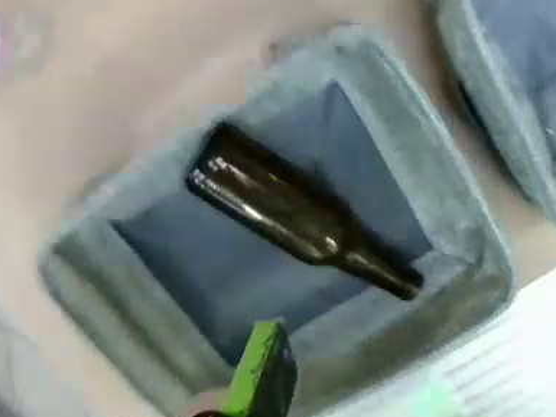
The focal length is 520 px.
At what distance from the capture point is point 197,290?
427 mm

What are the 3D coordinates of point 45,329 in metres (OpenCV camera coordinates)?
(-0.225, 0.117, 0.463)

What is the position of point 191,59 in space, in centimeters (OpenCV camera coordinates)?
(-6.6, -11.0, 37.7)

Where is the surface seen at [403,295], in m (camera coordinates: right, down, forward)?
(0.095, 0.067, 0.389)

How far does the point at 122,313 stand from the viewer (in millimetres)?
399

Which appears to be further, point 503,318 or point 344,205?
point 503,318

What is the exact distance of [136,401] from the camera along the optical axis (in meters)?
0.48

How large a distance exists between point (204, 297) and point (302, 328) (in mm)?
86

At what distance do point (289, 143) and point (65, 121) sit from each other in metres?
0.18

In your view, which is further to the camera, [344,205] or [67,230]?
[344,205]

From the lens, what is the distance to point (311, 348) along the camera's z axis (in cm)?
43.4

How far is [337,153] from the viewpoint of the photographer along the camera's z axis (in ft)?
1.26

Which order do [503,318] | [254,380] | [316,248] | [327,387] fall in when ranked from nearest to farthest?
[254,380] < [316,248] < [327,387] < [503,318]

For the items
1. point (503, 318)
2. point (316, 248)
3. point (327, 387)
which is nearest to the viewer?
point (316, 248)

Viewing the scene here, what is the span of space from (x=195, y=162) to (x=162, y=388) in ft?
0.60

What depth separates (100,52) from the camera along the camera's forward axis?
37.7 centimetres

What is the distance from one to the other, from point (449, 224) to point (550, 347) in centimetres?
36.2

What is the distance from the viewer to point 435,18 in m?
0.35

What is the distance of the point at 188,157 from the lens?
38.6 centimetres

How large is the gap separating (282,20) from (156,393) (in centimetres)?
29.5

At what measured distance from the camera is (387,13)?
14.13 inches

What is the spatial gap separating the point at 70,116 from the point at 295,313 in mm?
244

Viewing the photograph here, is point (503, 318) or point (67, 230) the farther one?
point (503, 318)
